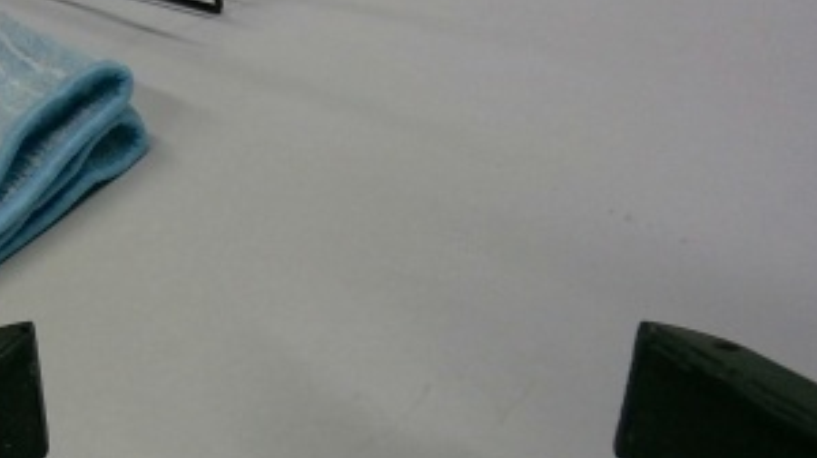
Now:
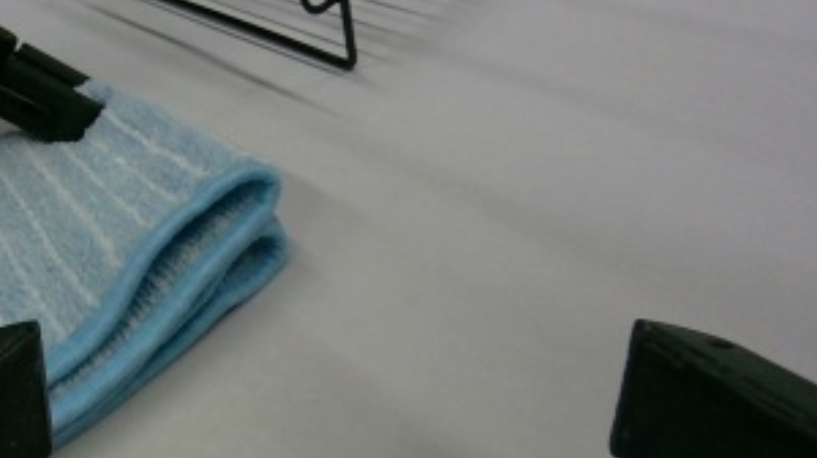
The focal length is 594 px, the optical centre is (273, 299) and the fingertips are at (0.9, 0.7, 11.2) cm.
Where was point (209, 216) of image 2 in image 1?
[76, 109]
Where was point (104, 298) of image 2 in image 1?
out of view
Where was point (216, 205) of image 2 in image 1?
[81, 99]
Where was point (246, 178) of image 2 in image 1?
[101, 74]
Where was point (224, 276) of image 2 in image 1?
[90, 156]
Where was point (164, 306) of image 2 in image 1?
[36, 175]
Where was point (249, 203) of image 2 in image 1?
[108, 96]
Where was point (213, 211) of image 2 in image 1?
[80, 105]
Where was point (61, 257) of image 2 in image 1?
out of view
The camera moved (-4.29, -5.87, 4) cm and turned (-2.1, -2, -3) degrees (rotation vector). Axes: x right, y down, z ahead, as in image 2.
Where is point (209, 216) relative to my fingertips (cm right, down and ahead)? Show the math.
Same point in image 1: (76, 109)
Lens distortion: small
Without the rotation = (76, 109) rotated by (2.1, 2, 3) degrees = (107, 77)
Parallax in y = 77 − 216 = -139 px
Pixels from centre = 77 − 299 = -222 px
Depth = (focal length × move down − pixels from centre × move ahead) ÷ parallax = (594 × (-5.87) − (-222) × 4) ÷ (-139) = (-3486.78 − (-888)) ÷ (-139) = -2598.78 ÷ (-139) = 18.7 cm
Right of the camera = (x − centre x) × depth ÷ focal length = (209 − 273) × 18.7 ÷ 594 = -2.0 cm
Down from the camera = (y − centre y) × depth ÷ focal length = (216 − 299) × 18.7 ÷ 594 = -2.6 cm
From the fingertips = (right, down, depth) − fingertips = (-2.0, -2.6, 18.7) − (0.9, 0.7, 11.2) = (-2.9, -3.3, 7.5) cm
Between the fingers? no
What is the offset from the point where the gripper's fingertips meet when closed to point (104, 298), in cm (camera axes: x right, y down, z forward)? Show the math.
Same point in image 1: out of view, so can't triangulate
Estimated depth ≈ 17.2 cm
Right of the camera = (x − centre x) × depth ÷ focal length = (104 − 273) × 17.2 ÷ 594 = -4.9 cm
Down from the camera = (y − centre y) × depth ÷ focal length = (298 − 299) × 17.2 ÷ 594 = 0.0 cm
From the fingertips = (right, down, depth) − fingertips = (-4.9, 0.0, 17.2) − (0.9, 0.7, 11.2) = (-5.8, -0.7, 6.0) cm
Between the fingers? no
